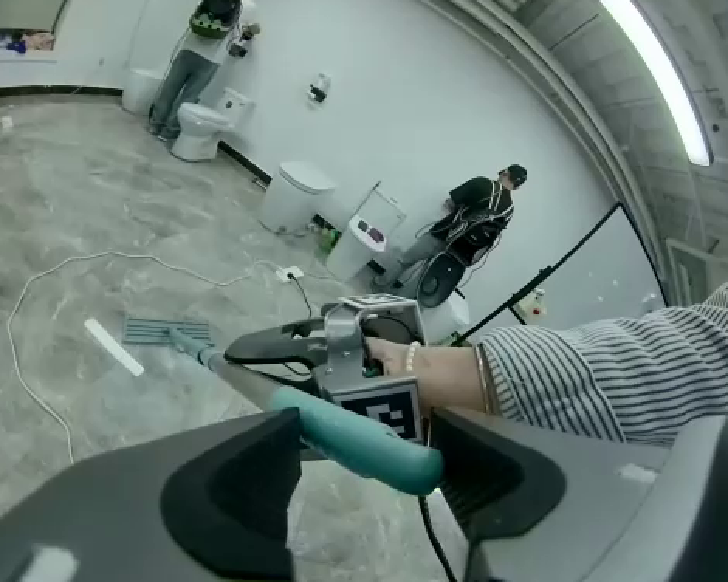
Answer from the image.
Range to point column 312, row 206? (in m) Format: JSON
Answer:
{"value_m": 1.78}
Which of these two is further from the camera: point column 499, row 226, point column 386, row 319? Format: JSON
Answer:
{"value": "point column 499, row 226"}
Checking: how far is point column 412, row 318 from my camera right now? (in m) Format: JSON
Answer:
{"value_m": 0.23}
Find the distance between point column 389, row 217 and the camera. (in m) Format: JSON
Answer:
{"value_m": 1.93}
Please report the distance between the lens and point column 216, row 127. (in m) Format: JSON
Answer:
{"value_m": 1.54}
